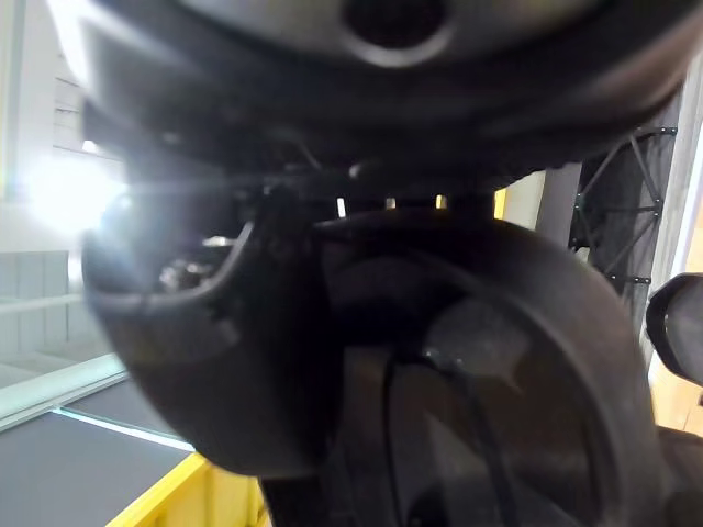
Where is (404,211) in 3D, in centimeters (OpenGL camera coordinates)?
(0.9, 1.1, -6.6)

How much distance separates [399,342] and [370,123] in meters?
0.039

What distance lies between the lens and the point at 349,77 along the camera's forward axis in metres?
0.045

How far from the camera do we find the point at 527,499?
6.0cm

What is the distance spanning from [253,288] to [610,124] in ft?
0.200

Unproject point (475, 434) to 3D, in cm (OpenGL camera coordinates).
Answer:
(2.1, -3.1, -6.1)

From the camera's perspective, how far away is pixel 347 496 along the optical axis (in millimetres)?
68

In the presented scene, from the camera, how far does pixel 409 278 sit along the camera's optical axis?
6.3cm

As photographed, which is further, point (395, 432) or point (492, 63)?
point (395, 432)

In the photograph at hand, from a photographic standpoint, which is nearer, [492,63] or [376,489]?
[492,63]

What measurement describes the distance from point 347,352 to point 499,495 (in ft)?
0.125

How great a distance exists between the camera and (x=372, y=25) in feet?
0.135

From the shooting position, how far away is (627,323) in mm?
61

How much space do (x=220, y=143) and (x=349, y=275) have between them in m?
0.031

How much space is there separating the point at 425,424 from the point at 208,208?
0.055m

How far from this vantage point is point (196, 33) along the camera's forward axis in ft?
0.137

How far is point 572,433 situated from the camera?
56mm

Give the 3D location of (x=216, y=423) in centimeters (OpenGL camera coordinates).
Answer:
(-2.5, -2.7, -5.7)

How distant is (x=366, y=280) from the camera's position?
6.4cm
